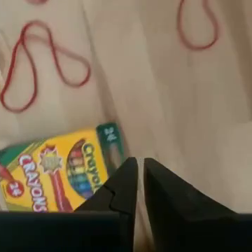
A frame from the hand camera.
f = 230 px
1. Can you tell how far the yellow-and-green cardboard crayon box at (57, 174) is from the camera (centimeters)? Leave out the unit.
19.7
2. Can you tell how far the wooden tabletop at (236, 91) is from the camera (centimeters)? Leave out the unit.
21.3
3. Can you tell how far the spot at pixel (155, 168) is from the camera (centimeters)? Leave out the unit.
9.2
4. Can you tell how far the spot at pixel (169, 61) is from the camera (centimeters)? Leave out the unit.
21.0
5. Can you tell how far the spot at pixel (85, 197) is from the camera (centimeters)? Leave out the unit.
19.9
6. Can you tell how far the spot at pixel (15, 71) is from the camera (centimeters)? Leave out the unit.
21.3
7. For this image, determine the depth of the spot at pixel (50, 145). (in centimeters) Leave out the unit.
19.4
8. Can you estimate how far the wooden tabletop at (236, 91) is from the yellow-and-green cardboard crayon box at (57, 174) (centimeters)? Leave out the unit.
18.0
